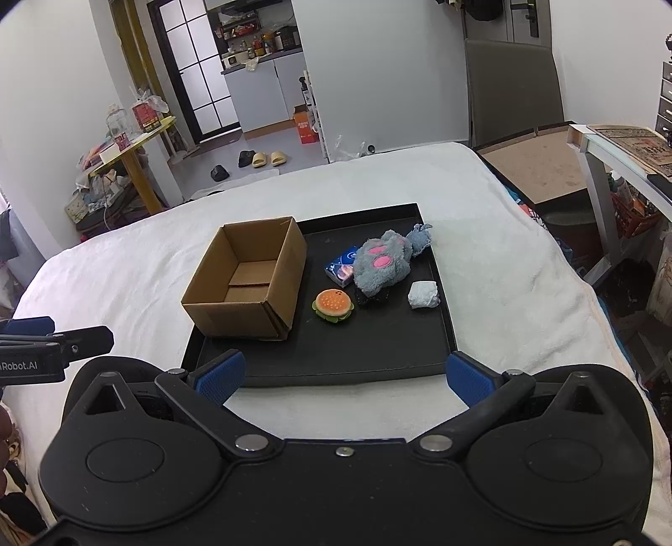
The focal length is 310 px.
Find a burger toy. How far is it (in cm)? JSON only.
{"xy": [333, 305], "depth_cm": 47.9}
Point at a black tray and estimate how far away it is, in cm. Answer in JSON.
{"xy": [378, 348], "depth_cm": 44.6}
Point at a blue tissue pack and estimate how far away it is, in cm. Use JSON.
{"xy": [340, 266], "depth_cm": 54.8}
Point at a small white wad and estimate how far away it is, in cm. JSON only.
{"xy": [423, 295], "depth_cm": 46.4}
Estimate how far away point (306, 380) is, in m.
0.41
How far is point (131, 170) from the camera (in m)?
1.17
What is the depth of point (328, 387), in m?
0.42
